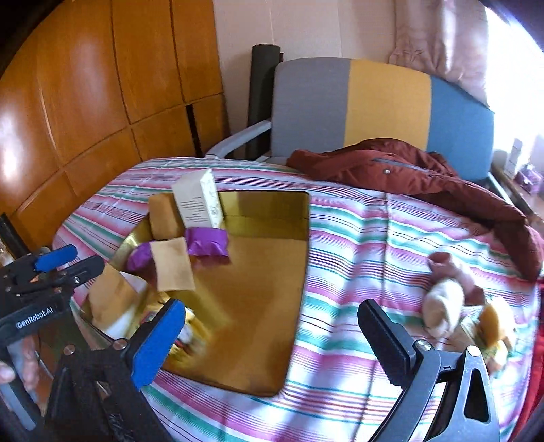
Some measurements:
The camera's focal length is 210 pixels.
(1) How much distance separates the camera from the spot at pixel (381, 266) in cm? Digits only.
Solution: 25.7
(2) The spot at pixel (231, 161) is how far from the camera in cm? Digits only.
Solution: 55.7
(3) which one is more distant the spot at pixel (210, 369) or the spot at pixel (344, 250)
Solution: spot at pixel (344, 250)
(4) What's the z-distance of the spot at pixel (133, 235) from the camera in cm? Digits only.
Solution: 29.0
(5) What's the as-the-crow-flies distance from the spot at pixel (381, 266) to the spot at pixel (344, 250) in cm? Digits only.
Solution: 6.2
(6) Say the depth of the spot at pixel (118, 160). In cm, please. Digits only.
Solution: 72.0
